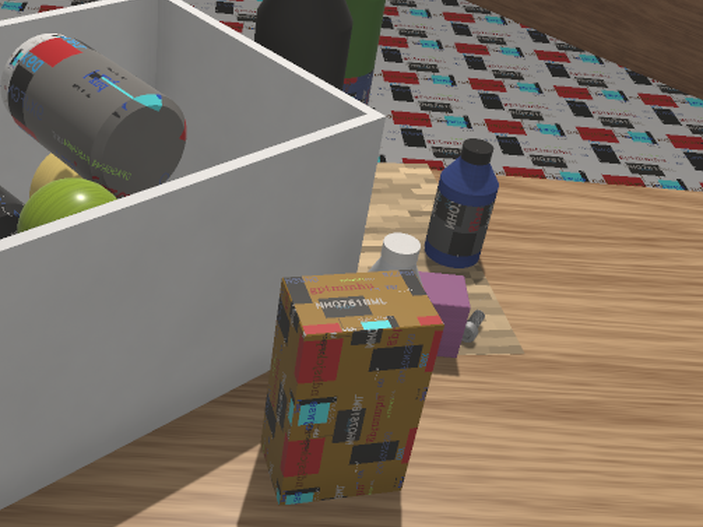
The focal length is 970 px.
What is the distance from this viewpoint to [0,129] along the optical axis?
862 mm

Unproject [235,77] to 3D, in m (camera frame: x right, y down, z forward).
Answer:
(-0.104, -0.167, 0.873)

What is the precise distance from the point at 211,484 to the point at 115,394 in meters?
0.10

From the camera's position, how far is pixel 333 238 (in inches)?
31.70

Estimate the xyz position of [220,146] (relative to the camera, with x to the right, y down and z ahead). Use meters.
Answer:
(-0.125, -0.112, 0.925)

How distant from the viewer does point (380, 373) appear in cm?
66.5

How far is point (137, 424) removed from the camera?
741 millimetres

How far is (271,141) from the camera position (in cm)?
86.7

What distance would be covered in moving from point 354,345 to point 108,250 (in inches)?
6.79

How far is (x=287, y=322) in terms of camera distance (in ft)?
2.18

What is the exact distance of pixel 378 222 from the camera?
3.458 ft

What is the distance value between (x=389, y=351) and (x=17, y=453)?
0.27 metres

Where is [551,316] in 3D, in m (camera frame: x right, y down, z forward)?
(0.194, 0.052, 0.962)

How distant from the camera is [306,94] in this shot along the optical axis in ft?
2.67

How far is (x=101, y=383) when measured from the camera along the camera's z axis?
0.69m
